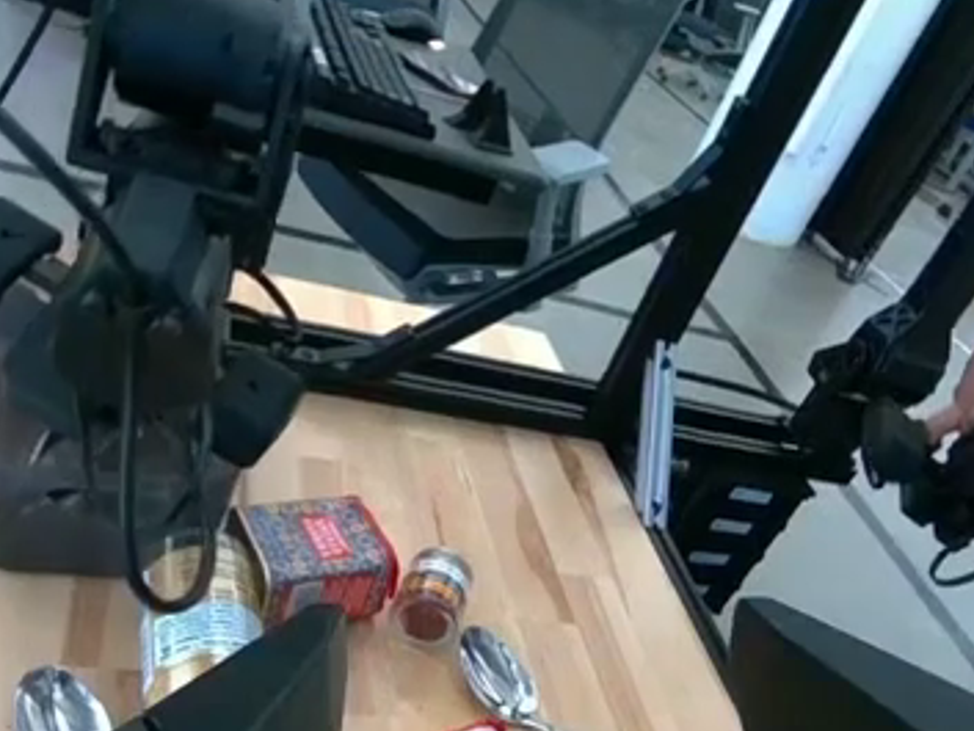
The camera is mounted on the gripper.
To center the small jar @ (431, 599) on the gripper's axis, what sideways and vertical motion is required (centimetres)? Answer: Move the gripper 2.8 centimetres left and 18.8 centimetres down.
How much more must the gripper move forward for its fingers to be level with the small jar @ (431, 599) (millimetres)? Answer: Around 368 millimetres to go.
